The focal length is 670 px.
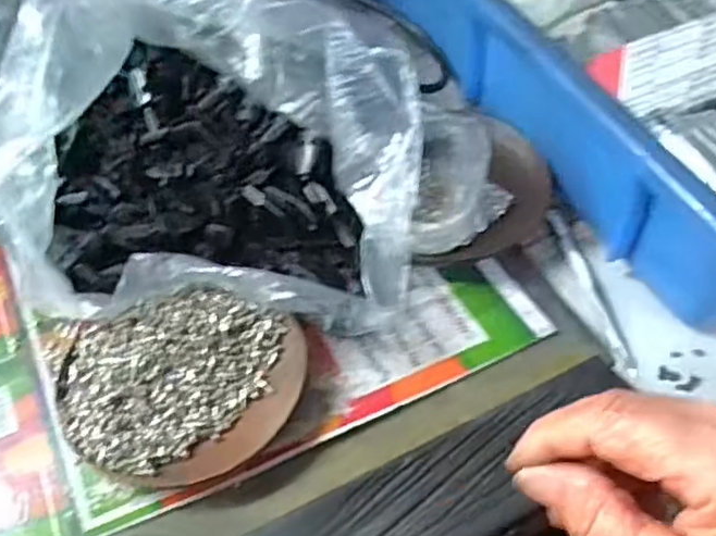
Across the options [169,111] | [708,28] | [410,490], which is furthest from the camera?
[169,111]

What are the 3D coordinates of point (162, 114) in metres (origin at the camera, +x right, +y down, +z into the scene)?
(-0.118, -0.086, 0.418)

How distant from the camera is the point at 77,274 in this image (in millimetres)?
329

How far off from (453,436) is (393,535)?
5.3cm

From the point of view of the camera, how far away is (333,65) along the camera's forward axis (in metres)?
0.32

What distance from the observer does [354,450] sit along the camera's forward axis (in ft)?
0.97

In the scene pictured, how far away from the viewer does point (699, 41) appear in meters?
0.38

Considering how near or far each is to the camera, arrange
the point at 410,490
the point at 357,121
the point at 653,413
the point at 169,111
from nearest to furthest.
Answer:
the point at 653,413 → the point at 410,490 → the point at 357,121 → the point at 169,111

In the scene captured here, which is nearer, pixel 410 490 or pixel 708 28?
pixel 410 490

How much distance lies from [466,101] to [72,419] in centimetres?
30.0

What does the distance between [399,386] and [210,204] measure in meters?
0.13

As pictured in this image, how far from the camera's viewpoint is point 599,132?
33.9 centimetres

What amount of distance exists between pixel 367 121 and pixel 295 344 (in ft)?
0.36

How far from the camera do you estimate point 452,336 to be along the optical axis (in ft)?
1.09

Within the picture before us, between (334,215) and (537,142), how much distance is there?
126mm

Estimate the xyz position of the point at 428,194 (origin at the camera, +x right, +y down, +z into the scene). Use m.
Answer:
(0.037, -0.037, 0.389)

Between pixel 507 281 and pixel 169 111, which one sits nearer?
pixel 507 281

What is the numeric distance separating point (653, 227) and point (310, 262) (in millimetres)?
162

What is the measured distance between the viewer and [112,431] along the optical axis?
284 millimetres

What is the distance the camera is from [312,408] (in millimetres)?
305

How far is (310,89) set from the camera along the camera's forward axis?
0.34m

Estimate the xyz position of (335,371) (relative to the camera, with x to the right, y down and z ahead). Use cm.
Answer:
(-1.2, 5.2, 32.1)
